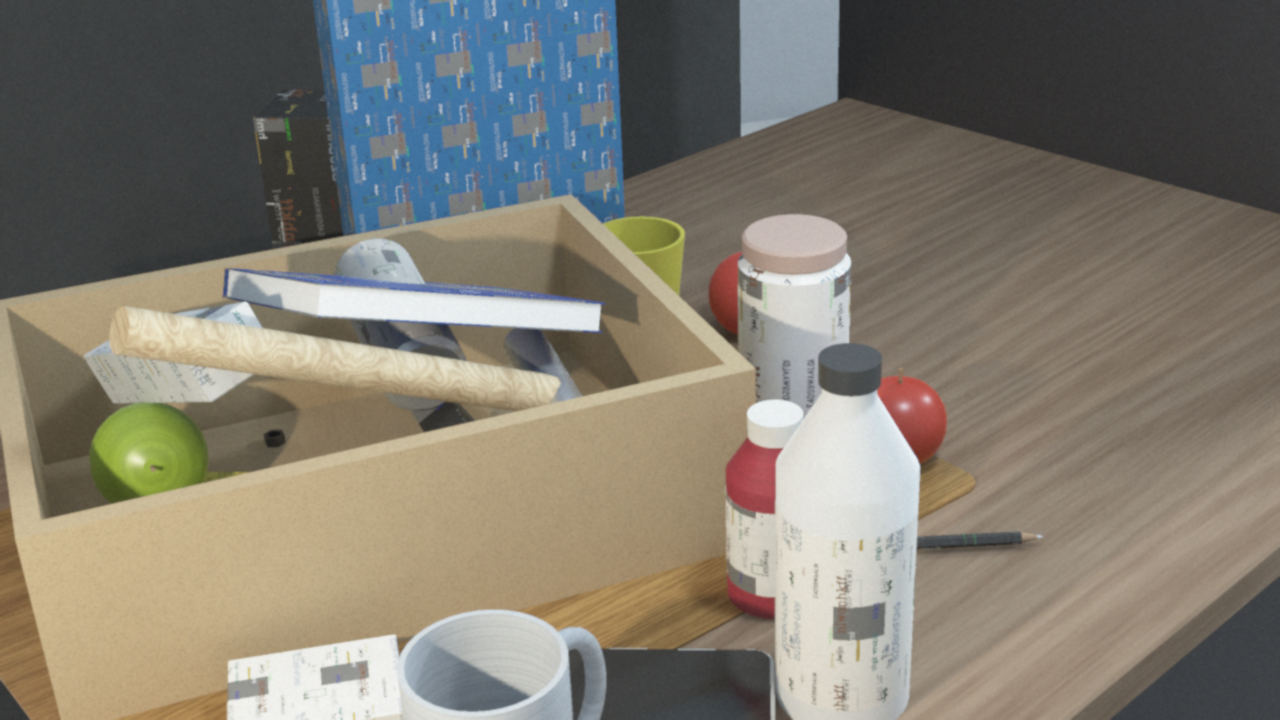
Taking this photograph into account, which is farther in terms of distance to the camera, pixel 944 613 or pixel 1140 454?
pixel 1140 454

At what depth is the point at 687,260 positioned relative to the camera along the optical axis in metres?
1.364

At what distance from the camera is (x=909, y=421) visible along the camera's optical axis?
3.353 ft

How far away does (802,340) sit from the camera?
3.443 feet

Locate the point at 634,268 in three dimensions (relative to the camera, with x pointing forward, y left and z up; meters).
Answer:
(1.056, 0.004, 0.059)

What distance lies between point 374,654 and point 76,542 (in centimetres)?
16.0

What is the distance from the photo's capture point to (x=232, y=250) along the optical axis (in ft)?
4.803

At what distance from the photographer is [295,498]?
84.8cm

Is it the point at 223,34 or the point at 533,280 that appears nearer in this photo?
the point at 533,280

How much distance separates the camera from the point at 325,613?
88.4cm

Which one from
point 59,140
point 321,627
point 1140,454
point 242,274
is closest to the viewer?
point 321,627

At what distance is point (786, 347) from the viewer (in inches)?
41.45

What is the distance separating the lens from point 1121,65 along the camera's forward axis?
57.80 inches

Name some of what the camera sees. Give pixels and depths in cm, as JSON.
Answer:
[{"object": "hammer", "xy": [348, 360], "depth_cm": 89.9}, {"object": "book", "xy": [409, 301], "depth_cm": 92.4}]

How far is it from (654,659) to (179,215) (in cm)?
73.3

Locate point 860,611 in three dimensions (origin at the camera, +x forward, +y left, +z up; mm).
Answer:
(797, -107, -122)

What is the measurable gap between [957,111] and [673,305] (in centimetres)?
71.5

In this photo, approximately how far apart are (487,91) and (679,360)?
0.260 meters
